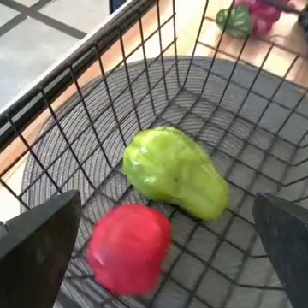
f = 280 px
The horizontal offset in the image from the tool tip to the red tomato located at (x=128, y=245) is 2.4 centimetres left.
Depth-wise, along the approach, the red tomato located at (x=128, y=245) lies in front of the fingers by 6.5 centimetres.
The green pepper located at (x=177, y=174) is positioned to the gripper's right.
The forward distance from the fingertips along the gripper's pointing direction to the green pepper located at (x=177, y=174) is 11.7 centimetres.
